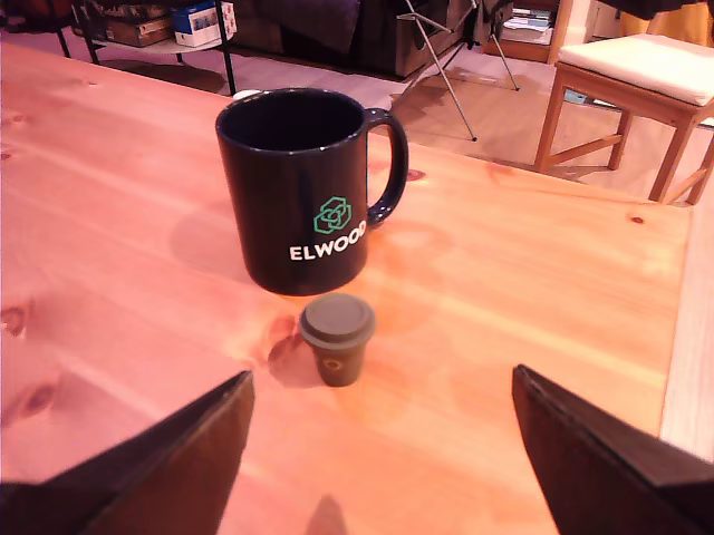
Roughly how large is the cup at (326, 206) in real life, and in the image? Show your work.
Physical span ≈ 12.1 cm
Edges: (300, 88), (344, 285)
Span in pixels = sqrt((344 - 300)^2 + (285 - 88)^2) = 202 px
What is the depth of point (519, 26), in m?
2.746
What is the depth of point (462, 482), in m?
0.218
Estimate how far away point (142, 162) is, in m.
0.430
